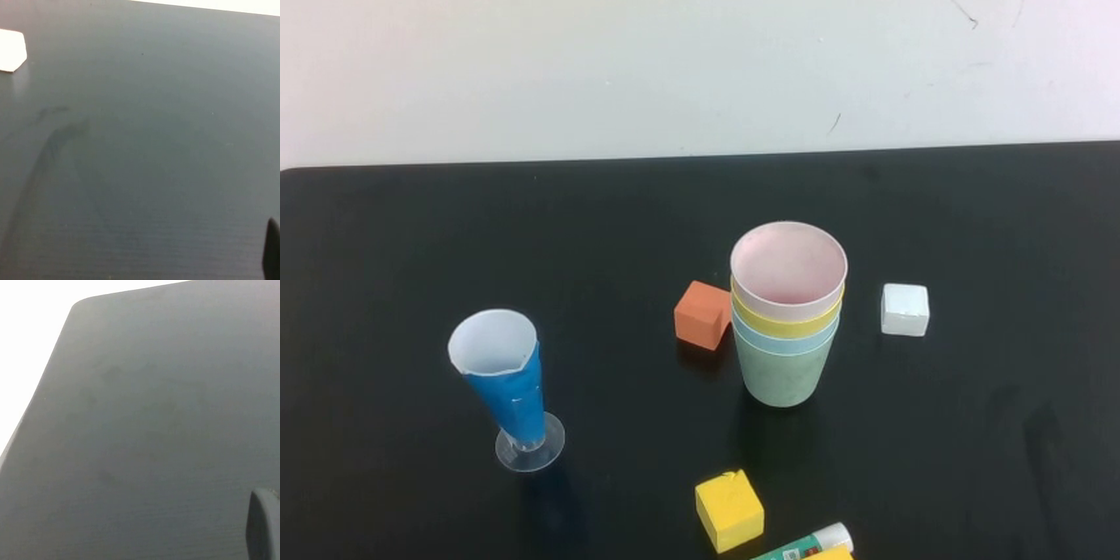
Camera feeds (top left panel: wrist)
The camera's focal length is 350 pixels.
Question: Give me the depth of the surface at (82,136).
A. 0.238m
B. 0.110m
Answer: A

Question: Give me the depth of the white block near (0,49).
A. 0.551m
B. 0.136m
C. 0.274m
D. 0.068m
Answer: C

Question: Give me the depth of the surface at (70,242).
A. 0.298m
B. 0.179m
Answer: B

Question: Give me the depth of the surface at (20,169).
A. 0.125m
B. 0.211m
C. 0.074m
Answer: B

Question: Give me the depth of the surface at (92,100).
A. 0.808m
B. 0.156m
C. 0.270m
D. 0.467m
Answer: C

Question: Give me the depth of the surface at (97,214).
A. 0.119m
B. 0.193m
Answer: B

